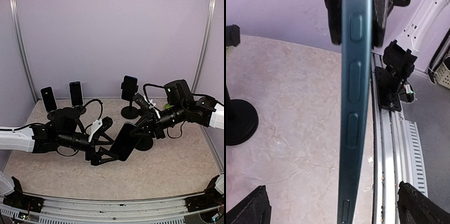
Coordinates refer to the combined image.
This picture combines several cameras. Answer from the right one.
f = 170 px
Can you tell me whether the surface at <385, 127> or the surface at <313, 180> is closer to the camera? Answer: Of the surface at <385, 127> and the surface at <313, 180>, the camera is closer to the surface at <313, 180>.
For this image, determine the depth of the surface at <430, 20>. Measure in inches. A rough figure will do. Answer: The surface at <430, 20> lies at roughly 12 inches from the camera.
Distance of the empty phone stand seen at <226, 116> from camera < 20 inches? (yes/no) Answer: Yes
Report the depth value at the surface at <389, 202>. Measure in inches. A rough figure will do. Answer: In this image, the depth of the surface at <389, 202> is roughly 11 inches.
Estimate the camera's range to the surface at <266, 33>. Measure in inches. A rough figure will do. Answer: Seen from the camera, the surface at <266, 33> lies at a depth of 24 inches.
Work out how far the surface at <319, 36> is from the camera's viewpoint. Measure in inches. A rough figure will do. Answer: The surface at <319, 36> has a depth from the camera of 25 inches.
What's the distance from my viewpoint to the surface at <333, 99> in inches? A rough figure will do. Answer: The camera's distance to the surface at <333, 99> comes out to 17 inches.
